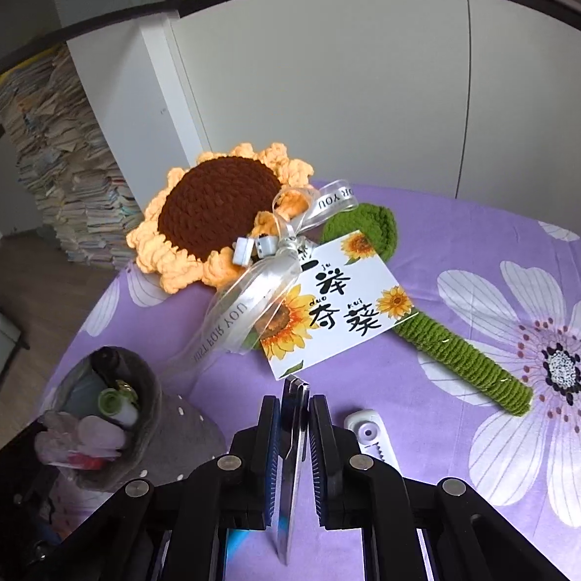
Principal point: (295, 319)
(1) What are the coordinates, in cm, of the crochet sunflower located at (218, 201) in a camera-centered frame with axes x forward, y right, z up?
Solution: (25.2, -6.8, 11.2)
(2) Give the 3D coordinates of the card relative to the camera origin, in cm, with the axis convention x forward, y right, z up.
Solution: (21.8, 3.9, 2.0)
